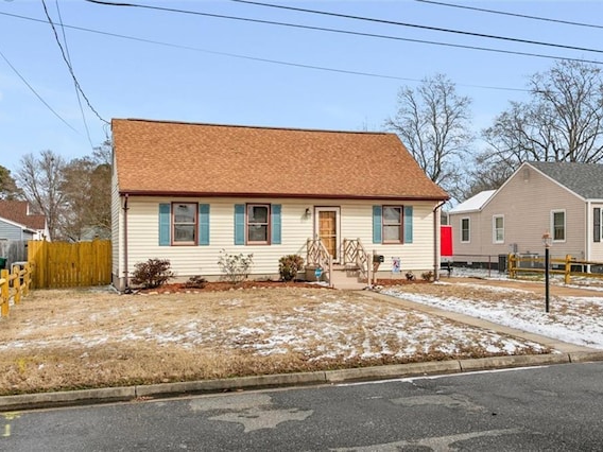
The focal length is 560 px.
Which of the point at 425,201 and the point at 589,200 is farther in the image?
the point at 589,200

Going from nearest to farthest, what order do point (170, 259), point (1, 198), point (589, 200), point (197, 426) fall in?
1. point (197, 426)
2. point (170, 259)
3. point (589, 200)
4. point (1, 198)

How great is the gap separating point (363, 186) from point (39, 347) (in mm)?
13788

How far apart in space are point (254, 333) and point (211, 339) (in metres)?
0.77

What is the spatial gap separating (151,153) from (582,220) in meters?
18.9

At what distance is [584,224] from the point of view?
81.8 ft

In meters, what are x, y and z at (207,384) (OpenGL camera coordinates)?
(-1.16, -1.95, -6.86)

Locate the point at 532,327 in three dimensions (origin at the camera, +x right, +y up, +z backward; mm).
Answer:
(4412, -1937, -10624)

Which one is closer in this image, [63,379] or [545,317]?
[63,379]

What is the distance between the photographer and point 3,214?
44.0 meters

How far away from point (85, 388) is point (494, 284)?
52.9 ft

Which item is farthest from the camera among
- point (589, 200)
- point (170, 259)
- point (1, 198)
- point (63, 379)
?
point (1, 198)

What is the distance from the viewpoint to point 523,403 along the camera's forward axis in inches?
238

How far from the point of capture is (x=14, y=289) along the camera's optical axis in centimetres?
1377

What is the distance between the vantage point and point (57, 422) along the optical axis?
5.54 m

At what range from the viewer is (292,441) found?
15.9 feet

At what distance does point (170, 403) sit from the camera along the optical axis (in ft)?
20.4

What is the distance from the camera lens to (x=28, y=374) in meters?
6.92

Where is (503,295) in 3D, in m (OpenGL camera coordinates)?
(5.69, -1.96, -15.66)

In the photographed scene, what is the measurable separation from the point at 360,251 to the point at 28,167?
157ft

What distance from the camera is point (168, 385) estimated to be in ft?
22.1

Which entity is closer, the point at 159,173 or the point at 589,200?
the point at 159,173

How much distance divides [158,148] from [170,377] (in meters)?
14.3
